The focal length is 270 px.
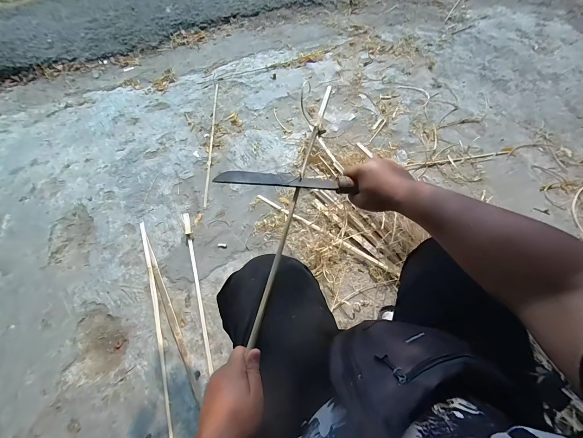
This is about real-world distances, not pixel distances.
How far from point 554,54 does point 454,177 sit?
1.01m

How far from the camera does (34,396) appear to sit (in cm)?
72.4

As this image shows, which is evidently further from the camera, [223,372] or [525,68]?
[525,68]

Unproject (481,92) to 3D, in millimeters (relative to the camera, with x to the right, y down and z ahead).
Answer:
(898, -599, 1262)

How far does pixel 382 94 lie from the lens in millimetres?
1322

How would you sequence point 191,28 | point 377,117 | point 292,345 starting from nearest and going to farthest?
1. point 292,345
2. point 377,117
3. point 191,28

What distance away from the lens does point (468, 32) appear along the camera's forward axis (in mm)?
1533

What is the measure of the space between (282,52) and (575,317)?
5.707 ft

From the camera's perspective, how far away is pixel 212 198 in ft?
3.51

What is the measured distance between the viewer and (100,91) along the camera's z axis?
4.892ft

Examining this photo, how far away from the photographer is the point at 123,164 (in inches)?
46.80

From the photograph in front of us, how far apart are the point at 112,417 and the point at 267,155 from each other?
3.257 feet

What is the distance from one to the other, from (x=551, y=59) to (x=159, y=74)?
209.6 centimetres

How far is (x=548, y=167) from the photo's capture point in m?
1.02

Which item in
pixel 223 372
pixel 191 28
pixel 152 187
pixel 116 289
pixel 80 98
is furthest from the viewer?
pixel 191 28

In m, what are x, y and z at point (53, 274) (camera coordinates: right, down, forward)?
(-0.815, 0.190, 0.915)

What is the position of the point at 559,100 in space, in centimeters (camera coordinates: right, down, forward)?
(121.5, -53.7, 121.1)

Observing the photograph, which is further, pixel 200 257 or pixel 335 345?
pixel 200 257

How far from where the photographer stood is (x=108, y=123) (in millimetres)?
1340

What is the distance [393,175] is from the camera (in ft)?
1.39

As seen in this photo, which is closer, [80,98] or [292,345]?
[292,345]

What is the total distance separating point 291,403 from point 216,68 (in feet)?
5.58

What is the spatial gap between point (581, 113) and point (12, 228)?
2385 mm
